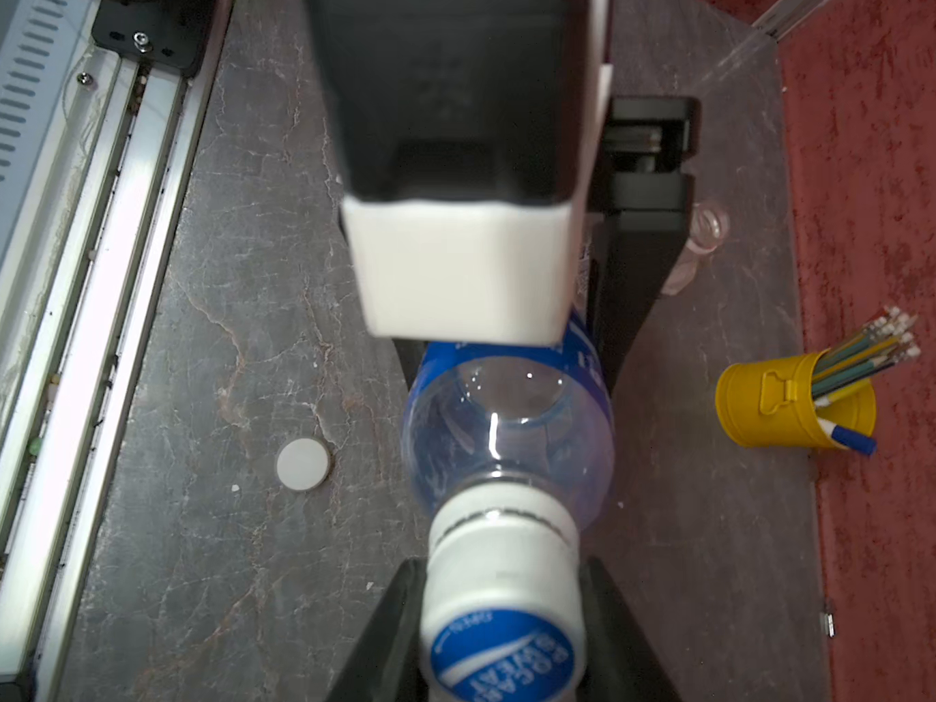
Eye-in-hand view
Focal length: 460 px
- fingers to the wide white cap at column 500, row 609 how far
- 1.0 in
